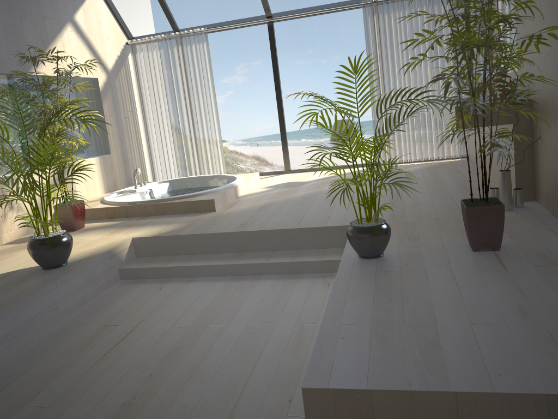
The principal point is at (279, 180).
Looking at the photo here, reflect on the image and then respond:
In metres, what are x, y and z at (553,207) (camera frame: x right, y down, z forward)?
(1.84, 0.18, 3.22)

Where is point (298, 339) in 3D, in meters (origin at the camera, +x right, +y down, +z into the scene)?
(0.10, 0.82, 2.50)

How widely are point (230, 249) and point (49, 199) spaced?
1.37m

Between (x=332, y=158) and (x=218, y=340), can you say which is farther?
(x=332, y=158)

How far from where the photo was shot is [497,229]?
8.68 feet

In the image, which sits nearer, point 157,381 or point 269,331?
point 157,381

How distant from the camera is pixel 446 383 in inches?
60.9

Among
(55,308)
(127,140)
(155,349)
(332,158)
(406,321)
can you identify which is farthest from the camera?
(332,158)

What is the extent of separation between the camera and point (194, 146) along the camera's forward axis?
6890 mm

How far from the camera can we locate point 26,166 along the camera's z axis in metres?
3.45

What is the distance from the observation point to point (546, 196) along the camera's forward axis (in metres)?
3.36

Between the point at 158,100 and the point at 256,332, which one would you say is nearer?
the point at 256,332

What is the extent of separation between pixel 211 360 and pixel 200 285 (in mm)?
1121

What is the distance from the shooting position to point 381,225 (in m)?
2.64

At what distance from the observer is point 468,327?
1.89 m

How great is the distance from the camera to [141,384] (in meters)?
2.26

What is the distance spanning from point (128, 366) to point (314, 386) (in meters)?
1.23

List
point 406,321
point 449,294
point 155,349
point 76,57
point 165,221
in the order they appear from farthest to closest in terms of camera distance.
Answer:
point 76,57, point 165,221, point 155,349, point 449,294, point 406,321

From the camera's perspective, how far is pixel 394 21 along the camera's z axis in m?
5.99

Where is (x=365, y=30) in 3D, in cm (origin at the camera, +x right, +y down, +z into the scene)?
(110, -190, 610)

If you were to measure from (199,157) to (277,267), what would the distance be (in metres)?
3.69

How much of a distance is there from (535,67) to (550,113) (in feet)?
1.40

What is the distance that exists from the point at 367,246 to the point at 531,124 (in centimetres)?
178
